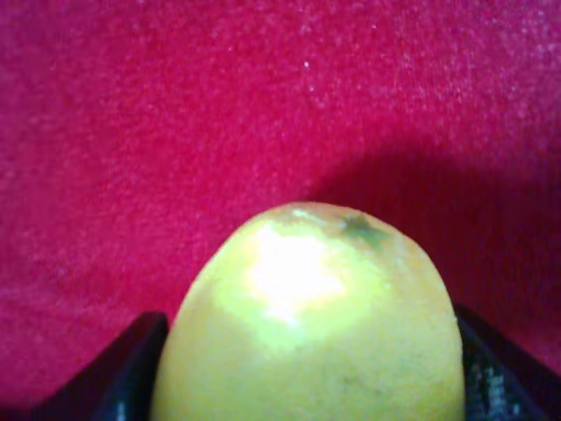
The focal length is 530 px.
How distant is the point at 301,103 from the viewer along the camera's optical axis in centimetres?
11.5

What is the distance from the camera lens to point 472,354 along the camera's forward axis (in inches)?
4.24

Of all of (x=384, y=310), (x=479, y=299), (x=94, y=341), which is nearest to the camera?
(x=384, y=310)

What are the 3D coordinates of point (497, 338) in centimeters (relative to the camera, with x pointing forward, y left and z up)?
(11.0, -4.5, -2.6)

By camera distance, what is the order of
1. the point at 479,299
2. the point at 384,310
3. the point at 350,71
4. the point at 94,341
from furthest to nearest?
the point at 94,341
the point at 479,299
the point at 350,71
the point at 384,310

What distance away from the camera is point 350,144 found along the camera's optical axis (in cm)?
11.8

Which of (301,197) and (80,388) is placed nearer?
(80,388)

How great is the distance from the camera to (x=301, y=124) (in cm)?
11.7

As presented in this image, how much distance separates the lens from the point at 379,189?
0.403ft

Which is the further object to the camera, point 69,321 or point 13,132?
point 69,321

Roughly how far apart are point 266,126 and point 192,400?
61mm

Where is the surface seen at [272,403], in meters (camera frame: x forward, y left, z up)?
(0.080, 0.001, -0.028)

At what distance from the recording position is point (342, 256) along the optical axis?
0.09 metres

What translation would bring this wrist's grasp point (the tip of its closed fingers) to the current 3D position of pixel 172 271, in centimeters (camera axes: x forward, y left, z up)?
(2.2, 3.3, 1.5)

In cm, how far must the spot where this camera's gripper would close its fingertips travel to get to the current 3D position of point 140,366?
3.7

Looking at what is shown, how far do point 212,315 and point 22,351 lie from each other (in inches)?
4.13

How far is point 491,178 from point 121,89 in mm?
85

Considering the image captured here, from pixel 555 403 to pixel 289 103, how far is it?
2.95 inches

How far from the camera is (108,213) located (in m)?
0.13

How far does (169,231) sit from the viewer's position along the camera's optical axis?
0.14m

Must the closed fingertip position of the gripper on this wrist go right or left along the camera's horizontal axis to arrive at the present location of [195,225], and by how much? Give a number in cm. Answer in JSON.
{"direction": "left", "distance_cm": 2.6}

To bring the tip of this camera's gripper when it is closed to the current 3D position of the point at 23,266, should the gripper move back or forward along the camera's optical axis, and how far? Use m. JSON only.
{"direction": "forward", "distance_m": 0.027}

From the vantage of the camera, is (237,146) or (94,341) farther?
(94,341)

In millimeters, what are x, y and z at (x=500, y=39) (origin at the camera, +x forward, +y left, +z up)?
(103, -43, 34)

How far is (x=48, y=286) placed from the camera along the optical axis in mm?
150

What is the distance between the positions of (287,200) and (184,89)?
1.37 inches

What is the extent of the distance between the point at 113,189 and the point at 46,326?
56 millimetres
